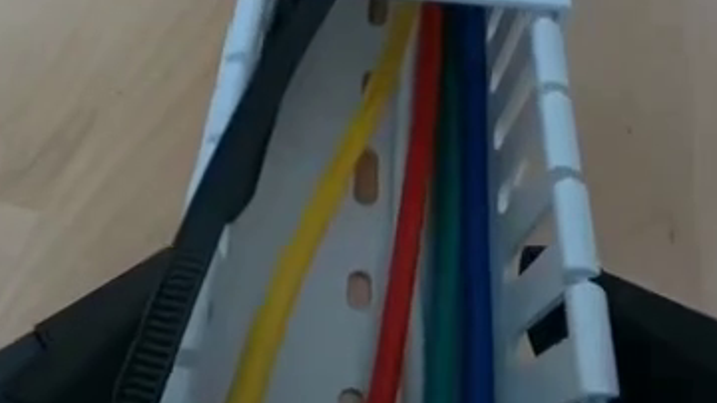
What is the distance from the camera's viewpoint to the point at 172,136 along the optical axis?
139mm

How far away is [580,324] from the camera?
0.089 metres

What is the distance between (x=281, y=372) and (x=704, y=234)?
0.092 metres

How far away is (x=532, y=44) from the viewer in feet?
0.348

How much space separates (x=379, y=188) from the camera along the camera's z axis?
0.136m

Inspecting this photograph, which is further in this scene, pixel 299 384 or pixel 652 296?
pixel 299 384

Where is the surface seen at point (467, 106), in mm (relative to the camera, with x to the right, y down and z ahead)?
(22, -19, 133)

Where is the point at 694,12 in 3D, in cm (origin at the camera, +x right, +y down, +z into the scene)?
(8.7, -4.9, 17.2)

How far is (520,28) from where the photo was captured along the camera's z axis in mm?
113

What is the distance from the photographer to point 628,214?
14.1 centimetres

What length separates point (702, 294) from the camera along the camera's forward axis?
0.439 feet

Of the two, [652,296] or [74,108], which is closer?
[652,296]

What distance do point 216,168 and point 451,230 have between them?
53 millimetres

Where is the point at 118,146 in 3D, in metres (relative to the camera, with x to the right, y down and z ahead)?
(-0.052, -0.012, 0.137)

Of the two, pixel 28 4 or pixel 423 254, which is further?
pixel 28 4

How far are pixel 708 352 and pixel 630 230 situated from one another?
0.229 feet

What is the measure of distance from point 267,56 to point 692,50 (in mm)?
119

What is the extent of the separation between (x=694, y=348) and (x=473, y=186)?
0.057 metres

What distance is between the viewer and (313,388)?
0.382ft

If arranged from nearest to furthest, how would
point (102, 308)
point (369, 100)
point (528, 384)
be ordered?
point (102, 308), point (528, 384), point (369, 100)

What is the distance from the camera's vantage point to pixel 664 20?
0.170 m

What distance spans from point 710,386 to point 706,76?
4.52 inches

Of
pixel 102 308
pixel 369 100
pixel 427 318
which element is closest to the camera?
pixel 102 308
